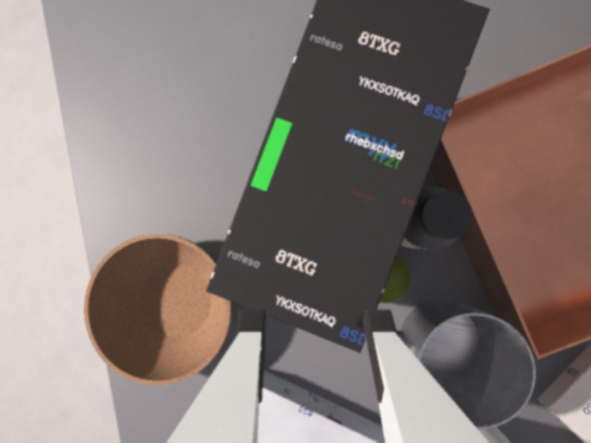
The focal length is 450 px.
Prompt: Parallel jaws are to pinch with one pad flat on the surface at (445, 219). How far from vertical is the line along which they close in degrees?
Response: approximately 0 deg

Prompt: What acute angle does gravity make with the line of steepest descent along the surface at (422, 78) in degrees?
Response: approximately 90 deg

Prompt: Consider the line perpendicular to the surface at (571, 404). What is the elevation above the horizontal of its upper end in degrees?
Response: approximately 90 deg

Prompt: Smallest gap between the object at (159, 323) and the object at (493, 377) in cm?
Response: approximately 11.0 cm

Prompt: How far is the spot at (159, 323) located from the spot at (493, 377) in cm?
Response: approximately 28.7 cm

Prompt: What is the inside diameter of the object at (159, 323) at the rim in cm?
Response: approximately 11.5 cm

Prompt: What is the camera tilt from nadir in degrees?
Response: approximately 4 deg

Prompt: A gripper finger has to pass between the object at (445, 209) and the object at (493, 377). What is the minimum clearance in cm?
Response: approximately 4.6 cm

